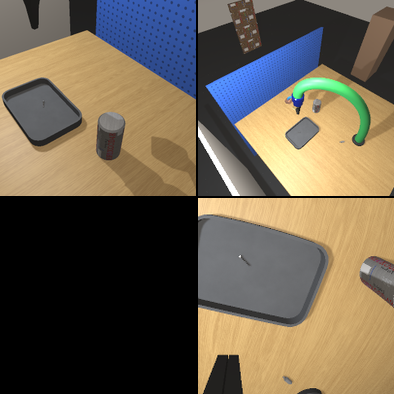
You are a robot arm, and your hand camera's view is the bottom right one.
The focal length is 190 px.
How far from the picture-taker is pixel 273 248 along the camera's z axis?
320 millimetres

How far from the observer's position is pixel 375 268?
33.2 cm

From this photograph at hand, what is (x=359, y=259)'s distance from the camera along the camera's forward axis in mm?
370

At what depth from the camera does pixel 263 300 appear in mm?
357

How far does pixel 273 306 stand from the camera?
367mm

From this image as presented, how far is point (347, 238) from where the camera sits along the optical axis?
1.135 feet

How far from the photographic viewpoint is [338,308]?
40.8 centimetres

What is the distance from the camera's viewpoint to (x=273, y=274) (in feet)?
1.11

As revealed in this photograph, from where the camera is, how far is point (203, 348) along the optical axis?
0.38m
